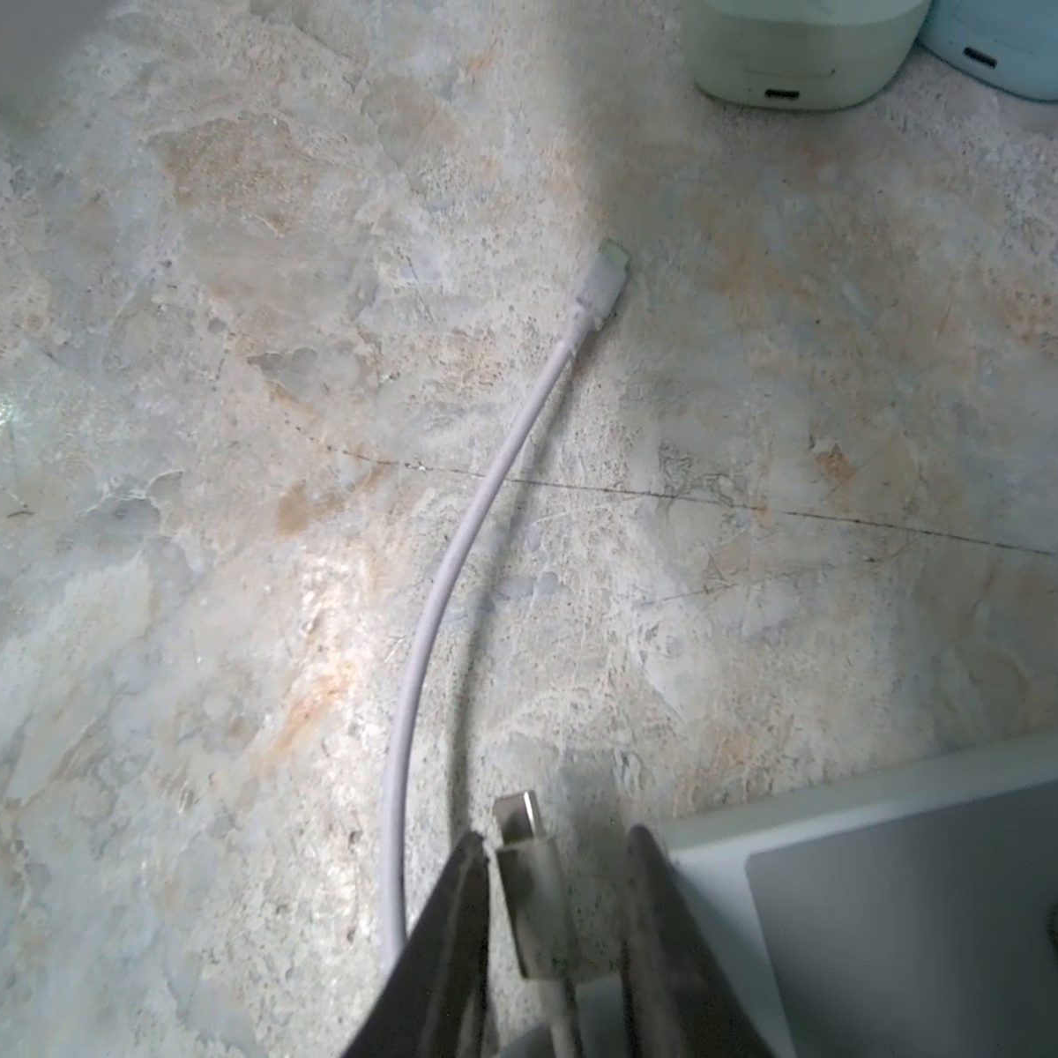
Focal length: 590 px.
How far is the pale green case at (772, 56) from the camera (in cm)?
14.4
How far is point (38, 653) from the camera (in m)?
0.139
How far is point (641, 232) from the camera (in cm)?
15.5
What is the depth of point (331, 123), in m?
0.179
